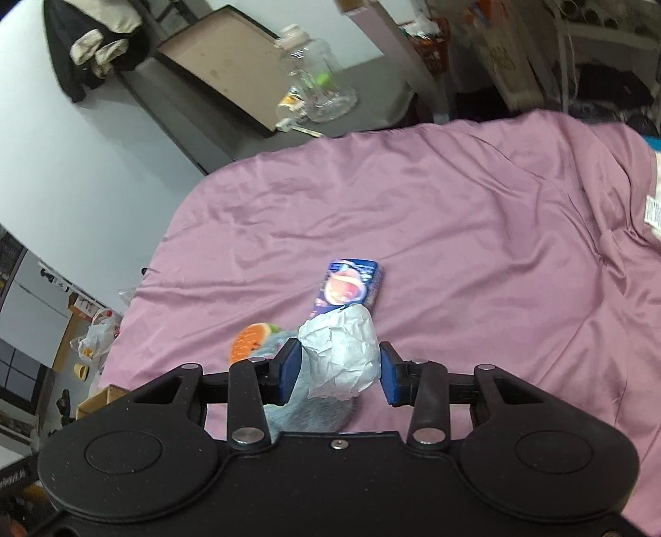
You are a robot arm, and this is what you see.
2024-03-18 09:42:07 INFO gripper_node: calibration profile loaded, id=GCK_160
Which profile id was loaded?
The loaded calibration profile id is GCK_160.
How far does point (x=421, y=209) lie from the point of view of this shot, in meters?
0.29 meters
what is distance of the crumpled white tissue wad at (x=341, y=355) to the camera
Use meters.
0.12 meters
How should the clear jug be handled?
Grip it firmly around its body and keep it upright in case there is liquid inside.
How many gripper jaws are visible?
There are two gripper jaws visible.
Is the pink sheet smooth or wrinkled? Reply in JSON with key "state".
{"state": "wrinkled"}
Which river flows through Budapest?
The Danube
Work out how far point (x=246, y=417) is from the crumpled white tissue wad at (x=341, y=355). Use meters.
0.06 meters
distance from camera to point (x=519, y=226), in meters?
0.24 meters
